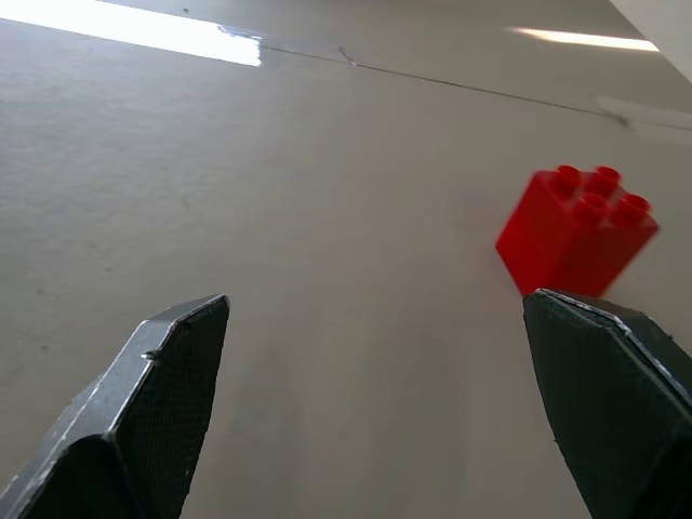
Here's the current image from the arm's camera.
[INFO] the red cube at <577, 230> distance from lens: 5.4 inches
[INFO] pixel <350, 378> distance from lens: 4.9 inches
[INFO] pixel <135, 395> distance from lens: 2.4 inches
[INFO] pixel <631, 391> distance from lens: 2.5 inches
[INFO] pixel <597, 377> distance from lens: 2.8 inches
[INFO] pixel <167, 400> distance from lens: 2.7 inches
